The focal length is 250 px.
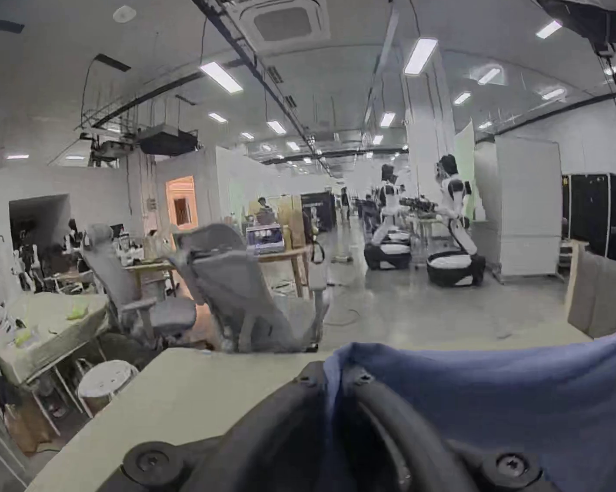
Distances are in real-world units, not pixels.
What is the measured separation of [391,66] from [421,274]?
5.401m

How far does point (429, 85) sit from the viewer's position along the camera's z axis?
4.619 metres

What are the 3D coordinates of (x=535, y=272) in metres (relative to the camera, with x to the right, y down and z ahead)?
(2.854, 0.304, 2.221)

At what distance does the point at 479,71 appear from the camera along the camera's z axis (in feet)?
15.013

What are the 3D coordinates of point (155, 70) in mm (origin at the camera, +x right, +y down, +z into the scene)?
(-3329, -3750, 3817)

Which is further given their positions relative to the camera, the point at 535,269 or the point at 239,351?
the point at 535,269

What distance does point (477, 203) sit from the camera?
2845 millimetres

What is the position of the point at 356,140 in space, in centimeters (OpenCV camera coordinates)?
(156.2, -355.7, 775.8)

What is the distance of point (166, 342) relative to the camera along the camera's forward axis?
155.9 centimetres

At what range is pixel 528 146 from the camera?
2.003 m

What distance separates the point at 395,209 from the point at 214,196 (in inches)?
201.15

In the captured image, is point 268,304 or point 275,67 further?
point 275,67

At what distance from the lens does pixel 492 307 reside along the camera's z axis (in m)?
1.885

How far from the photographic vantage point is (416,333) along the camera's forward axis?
69.64 inches

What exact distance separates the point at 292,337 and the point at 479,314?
1828 mm

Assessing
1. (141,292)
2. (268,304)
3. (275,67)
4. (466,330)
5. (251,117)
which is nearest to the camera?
(268,304)

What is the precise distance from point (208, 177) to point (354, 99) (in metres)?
5.183

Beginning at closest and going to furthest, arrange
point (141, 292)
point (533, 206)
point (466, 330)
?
point (466, 330) < point (141, 292) < point (533, 206)

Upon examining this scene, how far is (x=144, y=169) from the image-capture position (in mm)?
6261

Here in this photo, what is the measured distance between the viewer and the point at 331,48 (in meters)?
4.842

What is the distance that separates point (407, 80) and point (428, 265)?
4781 mm

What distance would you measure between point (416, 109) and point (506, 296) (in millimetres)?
4738

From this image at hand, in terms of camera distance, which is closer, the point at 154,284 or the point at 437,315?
the point at 154,284
